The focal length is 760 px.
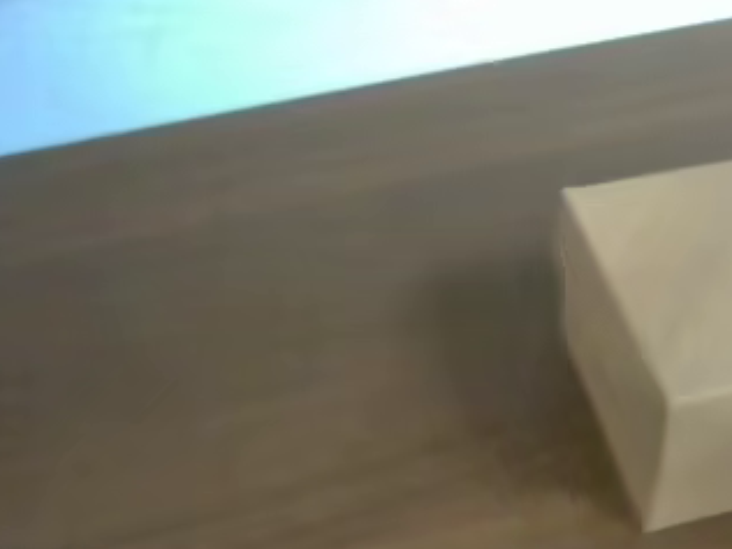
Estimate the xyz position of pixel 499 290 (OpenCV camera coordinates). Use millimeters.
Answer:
(82, 10, 455)

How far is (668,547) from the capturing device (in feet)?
1.03

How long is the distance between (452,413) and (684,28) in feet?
1.53

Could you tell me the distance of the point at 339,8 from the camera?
0.63 meters

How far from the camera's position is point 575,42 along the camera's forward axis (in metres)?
0.67

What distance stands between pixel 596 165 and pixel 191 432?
12.87 inches

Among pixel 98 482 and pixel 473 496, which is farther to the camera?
pixel 98 482

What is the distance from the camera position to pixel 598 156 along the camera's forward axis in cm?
53.9

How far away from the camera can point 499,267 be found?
1.544 ft

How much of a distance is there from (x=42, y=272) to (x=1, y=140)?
18.2 cm

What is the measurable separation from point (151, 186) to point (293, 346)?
0.699ft

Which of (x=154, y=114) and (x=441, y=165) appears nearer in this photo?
(x=441, y=165)

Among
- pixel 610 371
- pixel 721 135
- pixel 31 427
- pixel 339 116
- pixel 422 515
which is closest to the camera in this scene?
pixel 610 371

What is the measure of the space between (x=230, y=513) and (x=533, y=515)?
148 millimetres

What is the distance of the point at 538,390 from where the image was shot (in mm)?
394

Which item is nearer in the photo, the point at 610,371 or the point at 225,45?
the point at 610,371

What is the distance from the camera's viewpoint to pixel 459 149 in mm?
573

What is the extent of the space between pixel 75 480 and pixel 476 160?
0.34 meters

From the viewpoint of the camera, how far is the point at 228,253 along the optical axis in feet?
1.72

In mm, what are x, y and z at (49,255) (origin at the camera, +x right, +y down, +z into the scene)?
(-210, -11, 555)

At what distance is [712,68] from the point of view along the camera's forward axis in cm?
60.7

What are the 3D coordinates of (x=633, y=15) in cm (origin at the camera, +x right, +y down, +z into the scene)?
(24.0, -23.3, 66.0)

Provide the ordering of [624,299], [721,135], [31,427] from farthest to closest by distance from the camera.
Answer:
[721,135], [31,427], [624,299]
